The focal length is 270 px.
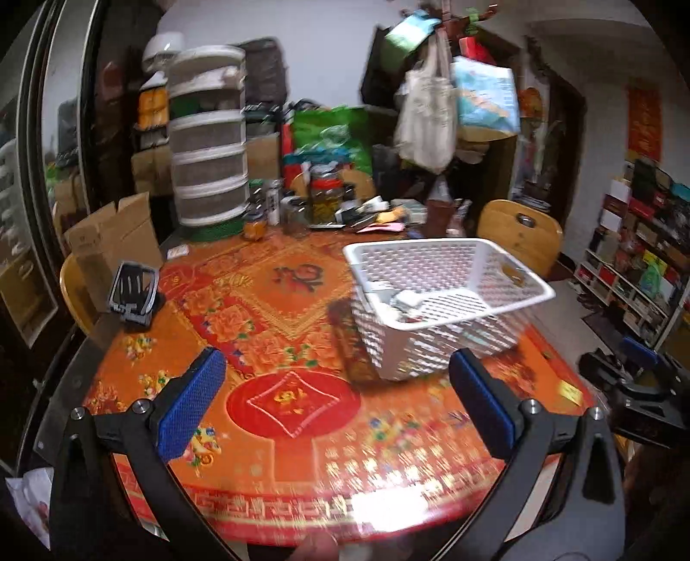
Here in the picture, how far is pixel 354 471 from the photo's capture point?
0.783 ft

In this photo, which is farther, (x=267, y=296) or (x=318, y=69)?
(x=318, y=69)

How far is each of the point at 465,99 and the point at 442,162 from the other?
28.1cm

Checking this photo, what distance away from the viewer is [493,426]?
6.6 cm

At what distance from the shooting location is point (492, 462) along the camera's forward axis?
0.226 m

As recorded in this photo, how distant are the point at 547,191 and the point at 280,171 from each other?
2155 mm

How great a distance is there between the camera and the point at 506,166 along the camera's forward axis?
1821mm

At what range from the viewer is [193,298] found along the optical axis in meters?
0.505

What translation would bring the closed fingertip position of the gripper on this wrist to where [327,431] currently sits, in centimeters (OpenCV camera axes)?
(-1.3, 16.3, 15.6)

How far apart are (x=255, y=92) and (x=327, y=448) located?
4.219ft

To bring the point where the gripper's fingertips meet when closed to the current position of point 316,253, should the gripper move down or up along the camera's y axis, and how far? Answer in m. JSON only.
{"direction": "up", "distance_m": 0.084}

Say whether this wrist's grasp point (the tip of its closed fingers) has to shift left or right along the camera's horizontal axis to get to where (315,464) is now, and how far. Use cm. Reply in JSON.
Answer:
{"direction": "left", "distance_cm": 2.5}

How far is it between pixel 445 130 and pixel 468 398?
40.56 inches

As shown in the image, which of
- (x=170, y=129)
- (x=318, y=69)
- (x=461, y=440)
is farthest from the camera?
(x=318, y=69)

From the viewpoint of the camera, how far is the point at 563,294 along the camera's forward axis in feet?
5.943

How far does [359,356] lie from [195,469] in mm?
293

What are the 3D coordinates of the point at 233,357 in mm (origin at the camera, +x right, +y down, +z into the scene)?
(-165, 136, 384)

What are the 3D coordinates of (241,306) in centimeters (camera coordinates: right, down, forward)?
(-18.8, 6.7, 49.3)

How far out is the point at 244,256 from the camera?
66.4 cm

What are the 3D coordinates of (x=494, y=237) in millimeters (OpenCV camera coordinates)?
(718, -158, 1056)

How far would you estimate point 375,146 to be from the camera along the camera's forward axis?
1.301 meters

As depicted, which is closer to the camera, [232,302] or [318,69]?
[232,302]

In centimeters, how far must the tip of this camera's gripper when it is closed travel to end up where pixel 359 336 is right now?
31.7

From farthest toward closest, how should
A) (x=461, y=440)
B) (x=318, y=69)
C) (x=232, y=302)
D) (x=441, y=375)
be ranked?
(x=318, y=69), (x=232, y=302), (x=441, y=375), (x=461, y=440)

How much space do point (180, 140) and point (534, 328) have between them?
994 millimetres

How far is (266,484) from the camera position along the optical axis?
21.8cm

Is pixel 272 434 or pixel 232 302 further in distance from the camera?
pixel 232 302
